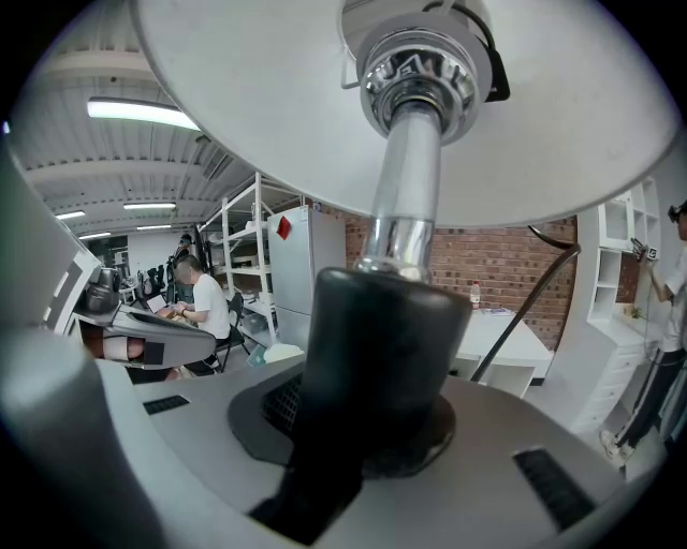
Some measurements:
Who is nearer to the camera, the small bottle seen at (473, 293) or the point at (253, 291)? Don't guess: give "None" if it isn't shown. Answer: Should be the small bottle seen at (473, 293).
